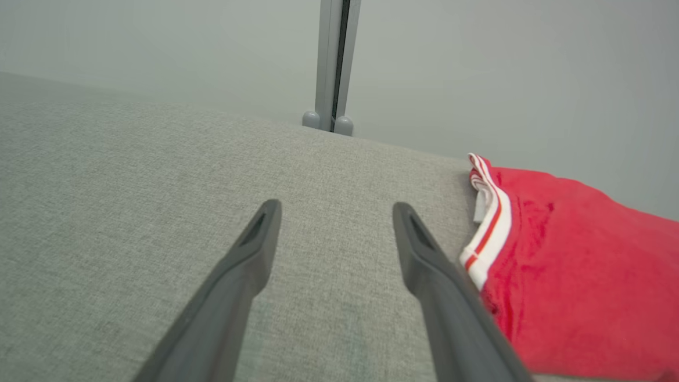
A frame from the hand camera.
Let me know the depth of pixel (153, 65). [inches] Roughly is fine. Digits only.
24

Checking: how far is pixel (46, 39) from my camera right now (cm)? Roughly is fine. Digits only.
63

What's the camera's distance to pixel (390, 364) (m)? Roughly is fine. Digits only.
0.13

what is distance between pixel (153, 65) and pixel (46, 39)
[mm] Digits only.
300

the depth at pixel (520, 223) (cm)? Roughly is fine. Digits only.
18

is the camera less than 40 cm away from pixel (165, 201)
Yes.

